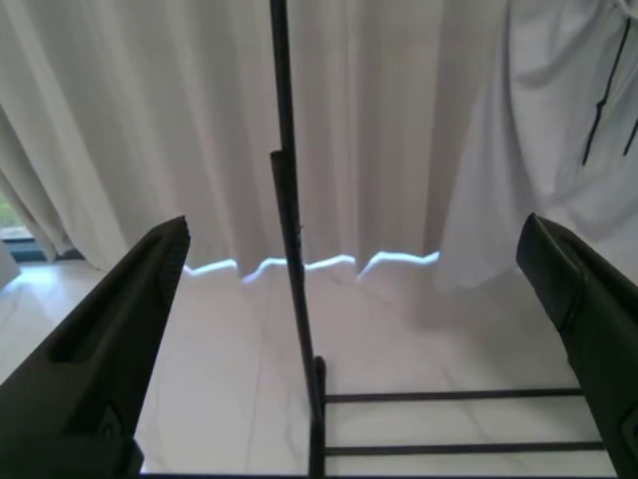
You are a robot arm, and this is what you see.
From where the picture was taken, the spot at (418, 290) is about 1.47 meters away.
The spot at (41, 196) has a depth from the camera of 1.47 meters.
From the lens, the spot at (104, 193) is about 1.40 meters away.
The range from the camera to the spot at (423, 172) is 1.38 meters.
